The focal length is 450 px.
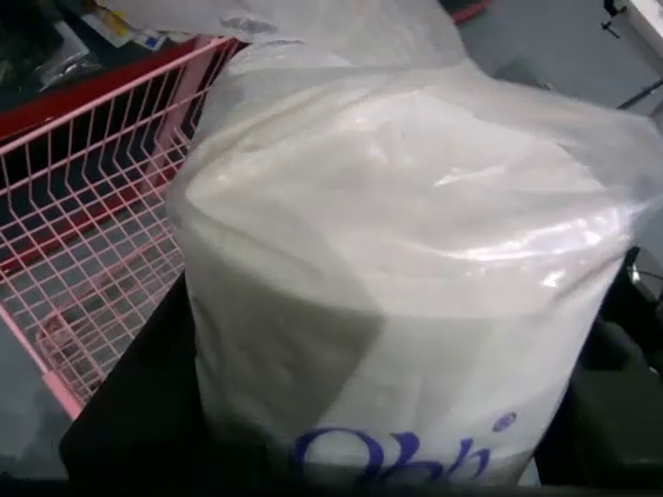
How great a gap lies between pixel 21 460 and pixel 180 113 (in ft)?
2.731

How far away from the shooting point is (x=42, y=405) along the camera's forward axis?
3.343ft

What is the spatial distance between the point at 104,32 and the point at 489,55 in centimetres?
157.1

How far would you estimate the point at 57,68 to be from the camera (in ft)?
2.486

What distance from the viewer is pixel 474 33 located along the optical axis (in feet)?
6.229

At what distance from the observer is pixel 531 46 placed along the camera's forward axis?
2026mm

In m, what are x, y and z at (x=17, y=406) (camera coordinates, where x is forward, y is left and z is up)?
(1.000, 0.694, -0.350)

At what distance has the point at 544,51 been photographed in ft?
6.770

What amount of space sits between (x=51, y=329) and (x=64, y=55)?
0.593 meters

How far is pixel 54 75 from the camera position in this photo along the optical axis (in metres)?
0.759

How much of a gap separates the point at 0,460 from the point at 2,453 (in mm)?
13

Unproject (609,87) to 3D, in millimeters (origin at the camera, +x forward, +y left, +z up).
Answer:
(2221, -1338, 775)

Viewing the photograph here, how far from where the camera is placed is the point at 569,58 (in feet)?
7.007

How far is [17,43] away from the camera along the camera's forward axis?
0.719 m

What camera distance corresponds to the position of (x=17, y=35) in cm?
72.2

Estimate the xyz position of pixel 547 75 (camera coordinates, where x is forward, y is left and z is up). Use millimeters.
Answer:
(2030, -950, 763)
